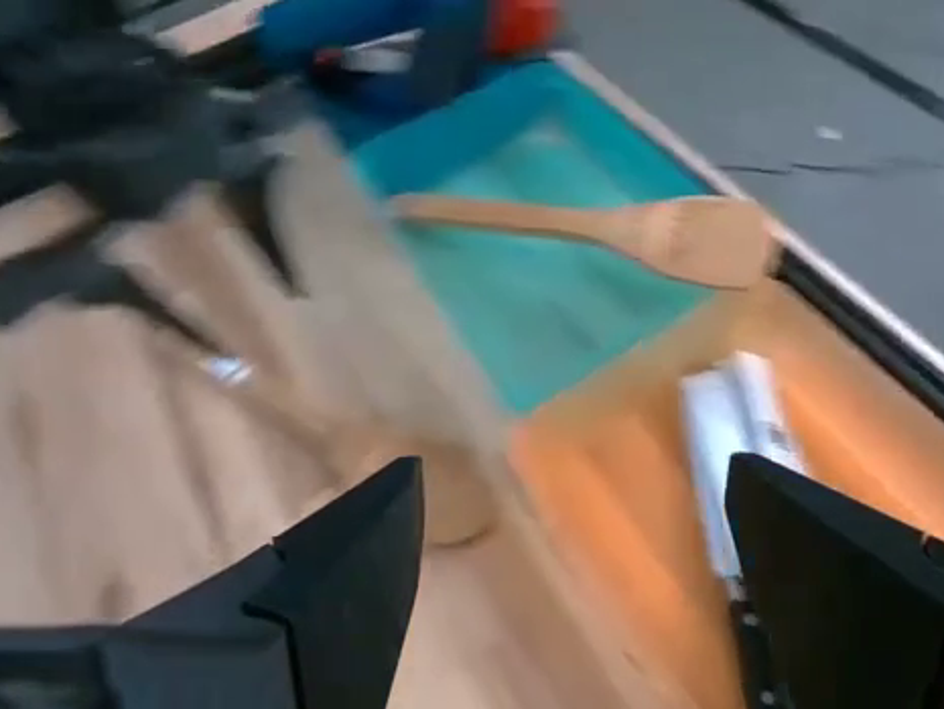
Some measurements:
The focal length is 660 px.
Should the hand be moved left or right to match up with the wooden spatula at (x=699, y=236)?

right

What is the current distance between the fingertips and the handle at (x=577, y=224) in centimeters? Roughly is fine.

34 cm

Determine the axial distance between the fingertips and the wooden spatula at (x=699, y=236). [centimeters] Roughly is fine.

30 cm

